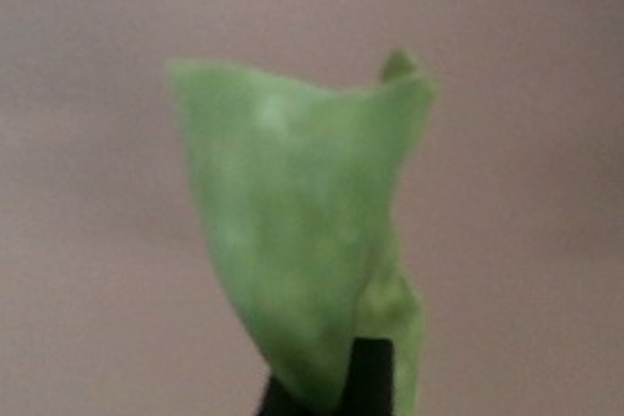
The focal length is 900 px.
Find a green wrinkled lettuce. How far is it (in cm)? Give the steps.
Pixel: (294, 160)
Edge pixels: (302, 83), (314, 410)
Size in pixels = √((314 - 302)² + (410 - 83)²) = 327 px
Physical size ≈ 5.1 cm
Distance from the camera = focal length × physical size / size in pixels = 900 × 5.1 / 327 = 14.0 cm
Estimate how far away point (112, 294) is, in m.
0.337
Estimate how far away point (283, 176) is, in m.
0.134
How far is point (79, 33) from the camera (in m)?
0.289
